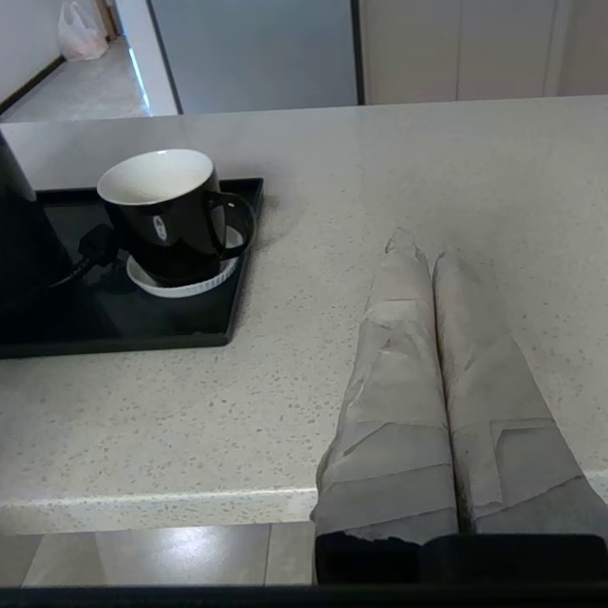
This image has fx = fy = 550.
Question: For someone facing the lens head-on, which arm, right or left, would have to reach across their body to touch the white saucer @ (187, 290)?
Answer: Left

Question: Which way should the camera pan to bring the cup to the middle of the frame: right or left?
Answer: Left

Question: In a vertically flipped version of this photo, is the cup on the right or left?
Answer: Left

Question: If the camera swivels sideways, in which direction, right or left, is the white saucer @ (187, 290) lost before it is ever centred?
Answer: Right

